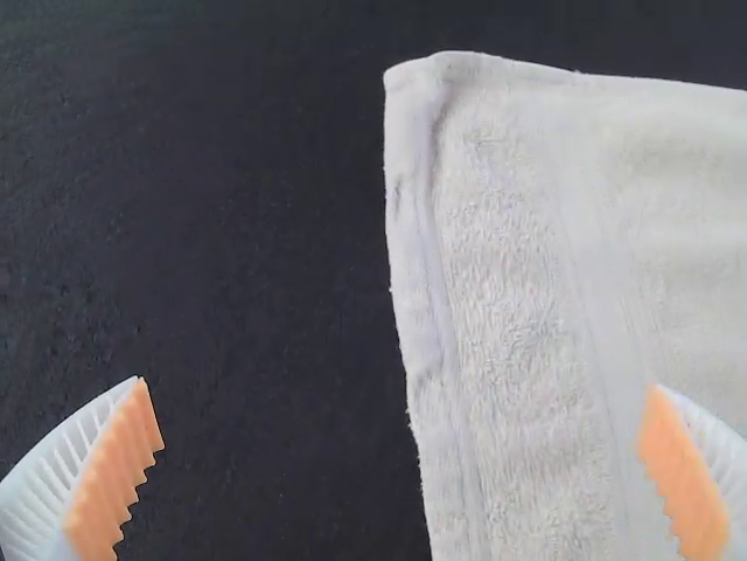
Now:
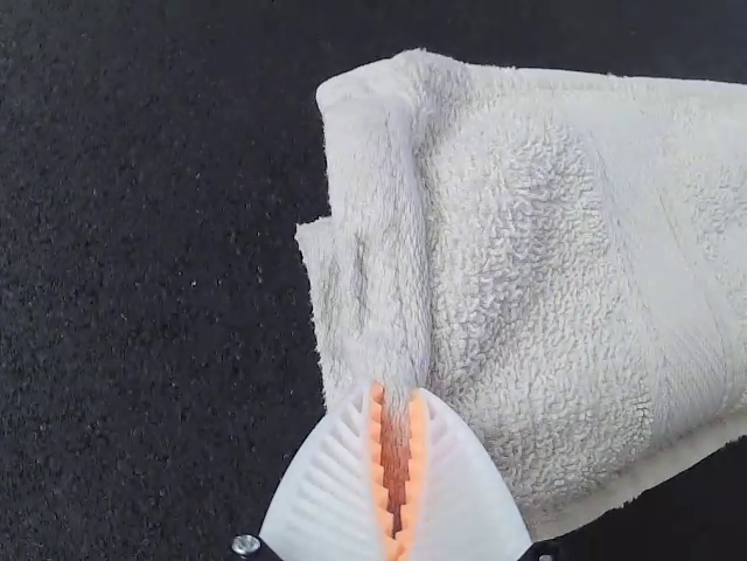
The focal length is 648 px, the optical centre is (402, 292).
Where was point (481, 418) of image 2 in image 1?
out of view
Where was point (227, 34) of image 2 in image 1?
[299, 345]
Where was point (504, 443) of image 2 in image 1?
out of view
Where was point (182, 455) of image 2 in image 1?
out of view
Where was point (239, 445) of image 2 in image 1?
out of view
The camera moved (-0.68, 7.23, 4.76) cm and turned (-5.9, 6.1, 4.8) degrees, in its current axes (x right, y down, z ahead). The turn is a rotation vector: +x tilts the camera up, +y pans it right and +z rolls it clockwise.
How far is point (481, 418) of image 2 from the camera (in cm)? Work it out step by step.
In image 1: out of view, so can't triangulate
Depth ≈ 11.8 cm
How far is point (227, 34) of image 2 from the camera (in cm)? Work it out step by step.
In image 1: (299, 345)
Lens distortion: too large to triangulate
Depth ≈ 16.2 cm
